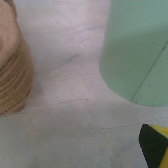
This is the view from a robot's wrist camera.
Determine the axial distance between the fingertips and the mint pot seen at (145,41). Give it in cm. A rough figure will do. about 4 cm
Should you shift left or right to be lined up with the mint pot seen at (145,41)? right
